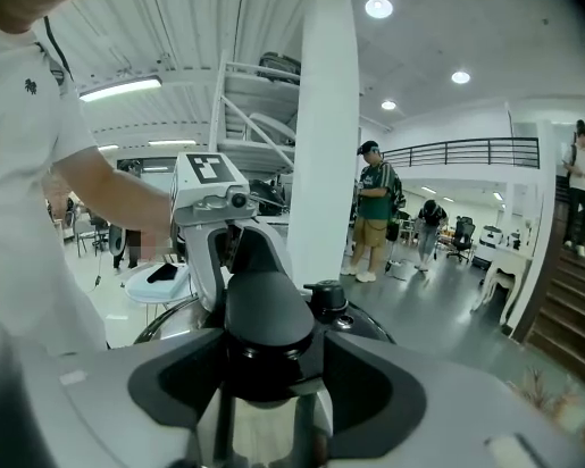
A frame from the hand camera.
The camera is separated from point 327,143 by 770 millimetres.
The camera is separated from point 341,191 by 831 millimetres.
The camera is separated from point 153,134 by 3384 millimetres.
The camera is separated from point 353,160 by 816 millimetres.
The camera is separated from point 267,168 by 1634 millimetres.
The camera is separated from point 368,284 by 2074 millimetres.
